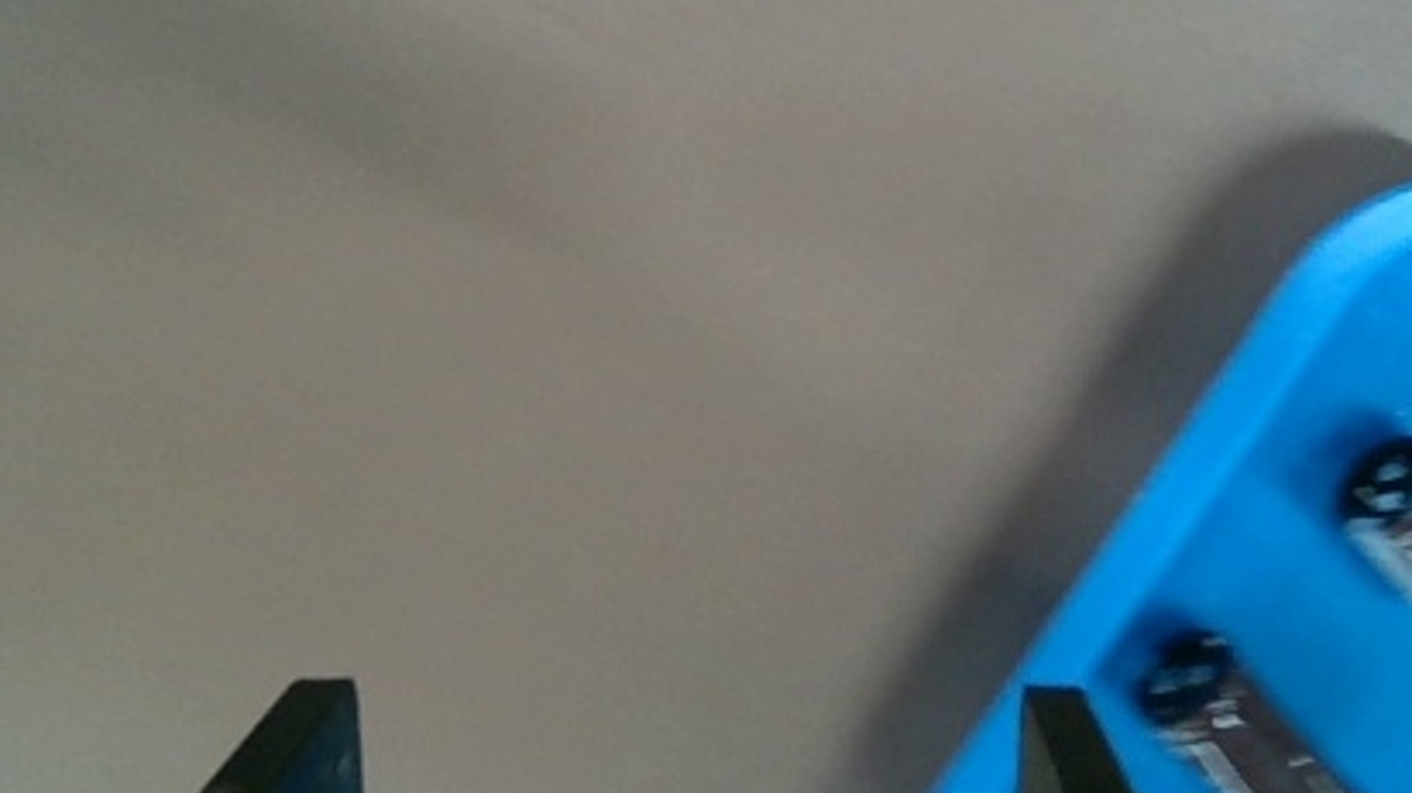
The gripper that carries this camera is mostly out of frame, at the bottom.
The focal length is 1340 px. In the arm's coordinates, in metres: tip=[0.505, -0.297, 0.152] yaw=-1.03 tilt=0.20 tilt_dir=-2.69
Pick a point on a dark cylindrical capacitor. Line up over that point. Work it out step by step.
Dark cylindrical capacitor: at (1207, 702)
Going straight down, the gripper lands at: (738, 332)
Gap right in the image ≈ 0.112 m
Gap up in the image ≈ -0.087 m
Image right, in the arm's axes = (cos(yaw), sin(yaw)) = (cos(-1.03), sin(-1.03)) = (0.515, -0.857)
Image up, in the arm's axes = (-sin(yaw), cos(yaw)) = (0.857, 0.515)
Move = gap right × image right + gap up × image up = 0.112 × (0.515, -0.857) + (-0.087) × (0.857, 0.515) = (-0.017, -0.141) m
Target = tip + move = (0.505, -0.297) + (-0.017, -0.141) = (0.488, -0.438) m
Distance to move = √((-0.017)² + (-0.141)²) = 0.142 m
Lined up to begin with (within 0.02 m)? 0.142 ≥ 0.02, so no
